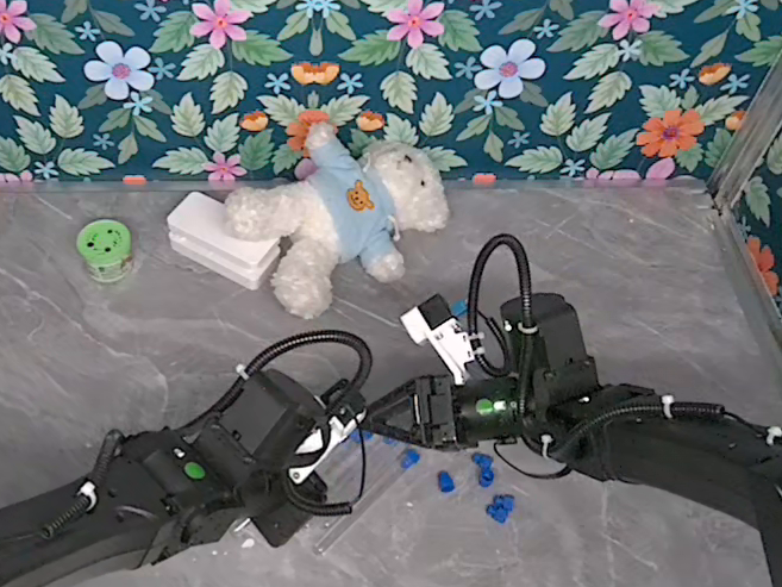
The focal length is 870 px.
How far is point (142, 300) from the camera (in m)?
1.11
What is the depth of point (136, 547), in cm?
56.3
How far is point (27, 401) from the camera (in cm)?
101.2
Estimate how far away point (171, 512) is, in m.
0.58
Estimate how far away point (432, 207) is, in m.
1.15
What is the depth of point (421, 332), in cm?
84.9
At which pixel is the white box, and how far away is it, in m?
(201, 231), 1.117 m
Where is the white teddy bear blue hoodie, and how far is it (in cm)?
(343, 207), 109.3 cm
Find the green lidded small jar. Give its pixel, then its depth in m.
(105, 244), 1.105 m
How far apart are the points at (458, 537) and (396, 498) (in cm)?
7.4
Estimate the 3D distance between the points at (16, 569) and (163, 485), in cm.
13.2
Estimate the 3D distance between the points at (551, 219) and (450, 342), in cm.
43.2
